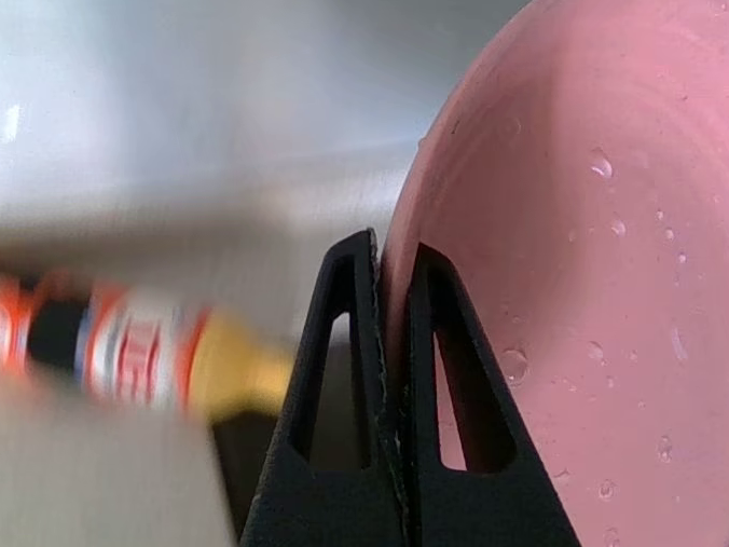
The difference in camera distance, the surface at (19, 377) minus the surface at (553, 245), is 20.0 centimeters.
Of the pair the surface at (288, 42) and the surface at (186, 546), the one farther out is the surface at (288, 42).
The distance between the lens and the surface at (527, 264) is 18.1 centimeters.
Looking through the camera, the surface at (67, 57) is about 38.9 centimeters away.
A straight line from the surface at (288, 42) to the surface at (553, 245) would be 29.8 centimeters long.
distance from the surface at (67, 57) to the surface at (527, 264) is roughly 32.0 centimeters
The surface at (101, 171) has a depth from the camera of 44.5 centimeters.
